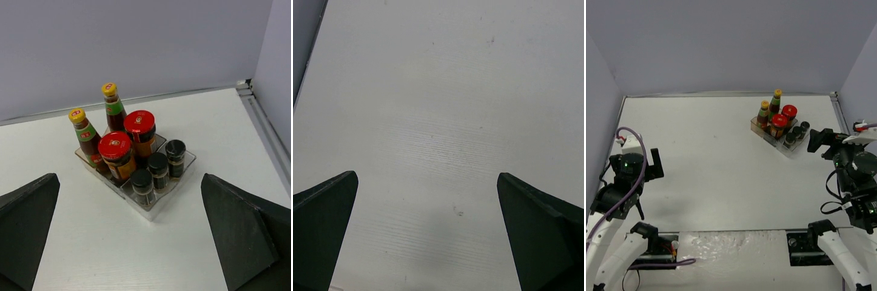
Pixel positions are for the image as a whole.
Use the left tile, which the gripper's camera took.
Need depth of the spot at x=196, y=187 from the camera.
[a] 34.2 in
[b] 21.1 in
b
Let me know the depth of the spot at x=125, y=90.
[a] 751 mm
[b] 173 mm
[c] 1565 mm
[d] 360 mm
a
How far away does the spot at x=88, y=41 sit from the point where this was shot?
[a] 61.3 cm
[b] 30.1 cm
a
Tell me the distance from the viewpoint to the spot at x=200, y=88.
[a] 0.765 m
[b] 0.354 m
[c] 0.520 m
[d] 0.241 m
a
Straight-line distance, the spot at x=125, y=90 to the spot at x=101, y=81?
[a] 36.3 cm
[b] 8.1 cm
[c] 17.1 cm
b
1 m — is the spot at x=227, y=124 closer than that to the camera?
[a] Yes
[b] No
a
